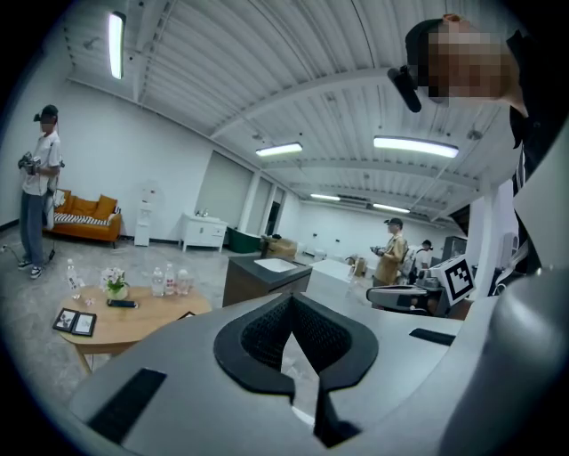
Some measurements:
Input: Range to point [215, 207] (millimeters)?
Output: 3594 mm.
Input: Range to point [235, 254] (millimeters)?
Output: 3574 mm.
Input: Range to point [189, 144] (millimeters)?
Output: 2509 mm.
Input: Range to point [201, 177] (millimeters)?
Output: 2991 mm.
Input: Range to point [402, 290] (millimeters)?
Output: 168 mm.
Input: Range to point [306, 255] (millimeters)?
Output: 5959 mm.
